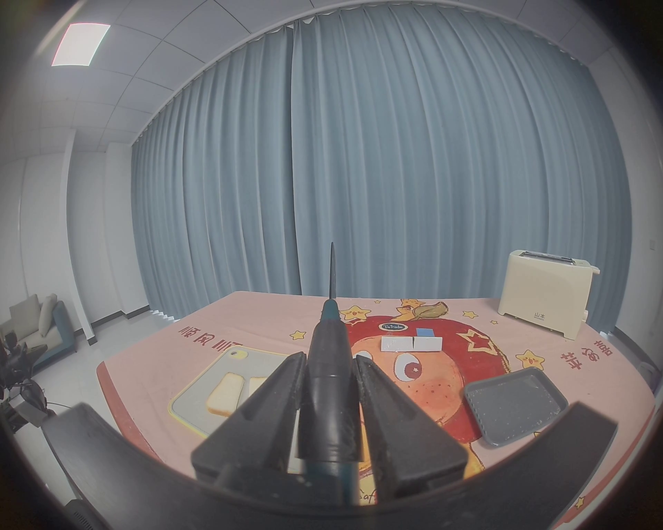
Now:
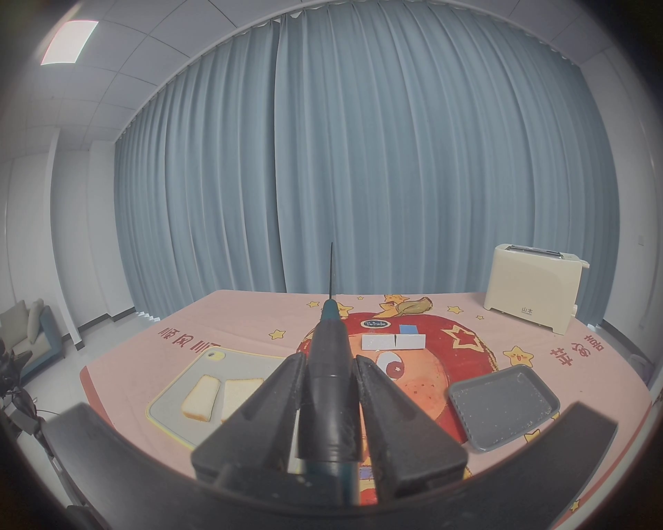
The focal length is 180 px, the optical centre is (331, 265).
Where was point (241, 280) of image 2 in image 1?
[257, 282]
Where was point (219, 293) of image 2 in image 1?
[238, 294]
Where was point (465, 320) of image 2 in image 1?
[479, 324]
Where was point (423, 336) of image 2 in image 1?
[439, 339]
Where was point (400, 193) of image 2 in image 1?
[415, 198]
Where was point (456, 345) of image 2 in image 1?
[471, 348]
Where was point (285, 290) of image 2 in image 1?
[300, 292]
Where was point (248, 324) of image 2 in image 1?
[269, 325]
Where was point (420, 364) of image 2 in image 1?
[437, 365]
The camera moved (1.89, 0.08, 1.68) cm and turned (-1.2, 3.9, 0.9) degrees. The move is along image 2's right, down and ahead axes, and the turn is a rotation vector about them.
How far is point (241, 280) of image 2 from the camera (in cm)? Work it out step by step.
Match in image 1: (257, 282)
Lens distortion: small
Corrected for the turn = (257, 282) rotated by (1.2, -3.9, -0.9) degrees = (243, 280)
Parallax in x = 243 − 241 = 2 px, too small to triangulate
Depth by eye ≈ 124.4 cm
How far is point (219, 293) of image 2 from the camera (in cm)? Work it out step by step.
Match in image 1: (238, 294)
Lens distortion: too large to triangulate
Depth by eye ≈ 63.7 cm
